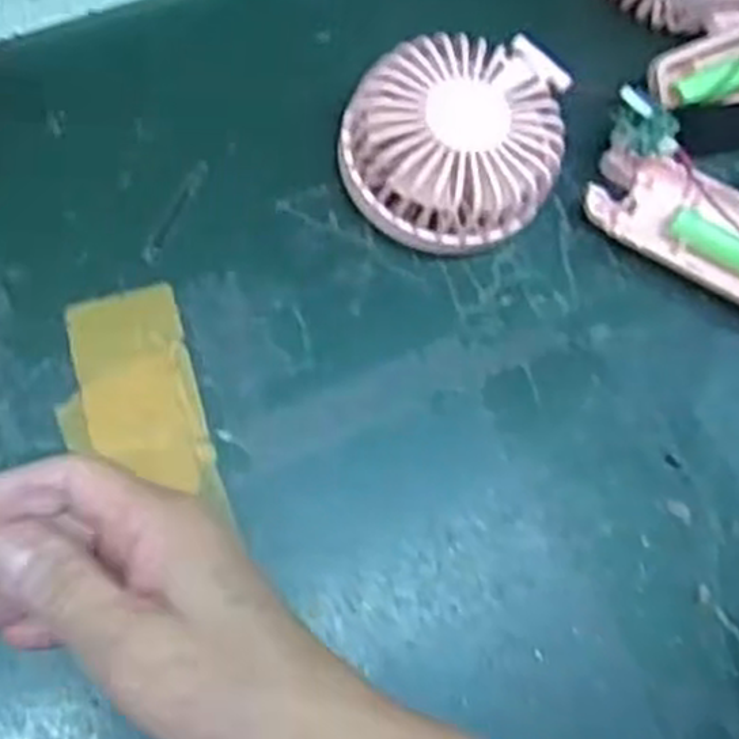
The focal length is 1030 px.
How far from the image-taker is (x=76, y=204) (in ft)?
1.357

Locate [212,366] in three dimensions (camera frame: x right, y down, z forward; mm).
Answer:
(-63, -2, 407)

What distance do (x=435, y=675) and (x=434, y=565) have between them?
3.8 cm

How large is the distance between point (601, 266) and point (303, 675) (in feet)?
0.785

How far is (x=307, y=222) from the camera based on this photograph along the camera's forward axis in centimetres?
43.4

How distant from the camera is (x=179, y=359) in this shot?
1.327ft

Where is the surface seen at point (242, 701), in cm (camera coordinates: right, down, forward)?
(-3.5, 8.5, 28.1)

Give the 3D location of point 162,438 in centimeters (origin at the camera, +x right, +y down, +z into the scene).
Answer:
(-8.0, 2.6, 39.5)

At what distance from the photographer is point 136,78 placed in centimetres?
43.3

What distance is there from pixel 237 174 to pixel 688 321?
0.197 meters

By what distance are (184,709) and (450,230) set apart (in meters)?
0.222

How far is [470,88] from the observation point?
0.418 m

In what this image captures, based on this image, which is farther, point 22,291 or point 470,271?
point 470,271

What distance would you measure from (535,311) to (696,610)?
0.125 metres

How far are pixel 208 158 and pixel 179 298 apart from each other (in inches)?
2.55

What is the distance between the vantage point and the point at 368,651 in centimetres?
39.0

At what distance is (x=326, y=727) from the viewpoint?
11.23 inches

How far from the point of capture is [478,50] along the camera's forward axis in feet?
1.400

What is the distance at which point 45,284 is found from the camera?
0.401 metres
